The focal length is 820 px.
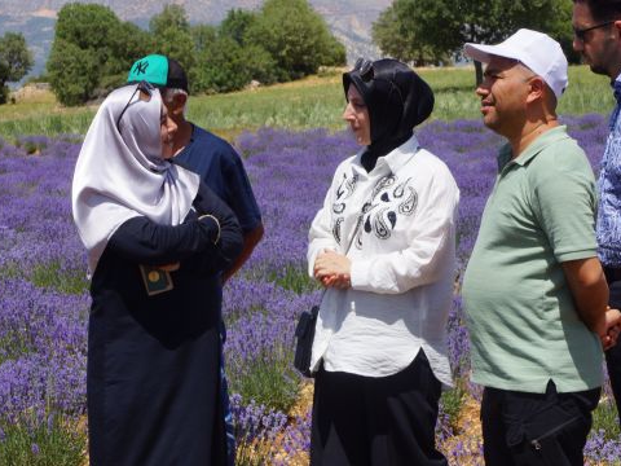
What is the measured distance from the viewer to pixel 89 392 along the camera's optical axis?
2377 millimetres

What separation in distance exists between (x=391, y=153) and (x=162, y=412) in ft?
3.36

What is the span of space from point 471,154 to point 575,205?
10.1 m

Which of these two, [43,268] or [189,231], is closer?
[189,231]

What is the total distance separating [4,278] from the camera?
5.51 metres

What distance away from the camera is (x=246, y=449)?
326 cm

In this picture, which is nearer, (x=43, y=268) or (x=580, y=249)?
(x=580, y=249)

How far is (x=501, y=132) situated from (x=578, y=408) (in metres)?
0.78

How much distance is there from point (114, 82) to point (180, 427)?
67945 millimetres

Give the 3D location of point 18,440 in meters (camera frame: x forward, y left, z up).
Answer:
(3.04, 1.08, -0.77)

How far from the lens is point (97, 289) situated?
7.70ft

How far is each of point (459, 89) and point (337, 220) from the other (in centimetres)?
3243

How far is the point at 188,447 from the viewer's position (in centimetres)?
239

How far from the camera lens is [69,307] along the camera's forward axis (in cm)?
471

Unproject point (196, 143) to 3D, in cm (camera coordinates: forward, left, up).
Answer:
(301, 42, 33)

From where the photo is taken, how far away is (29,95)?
259ft

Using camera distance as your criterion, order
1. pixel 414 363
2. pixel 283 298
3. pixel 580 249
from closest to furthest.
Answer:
pixel 580 249 < pixel 414 363 < pixel 283 298

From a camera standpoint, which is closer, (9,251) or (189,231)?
(189,231)

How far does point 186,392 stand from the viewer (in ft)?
7.88

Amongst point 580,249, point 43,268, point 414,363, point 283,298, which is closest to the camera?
point 580,249

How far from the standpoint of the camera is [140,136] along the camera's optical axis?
2313mm

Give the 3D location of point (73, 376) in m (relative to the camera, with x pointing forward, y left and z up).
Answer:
(3.52, 1.02, -0.61)

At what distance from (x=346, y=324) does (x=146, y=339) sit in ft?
1.93
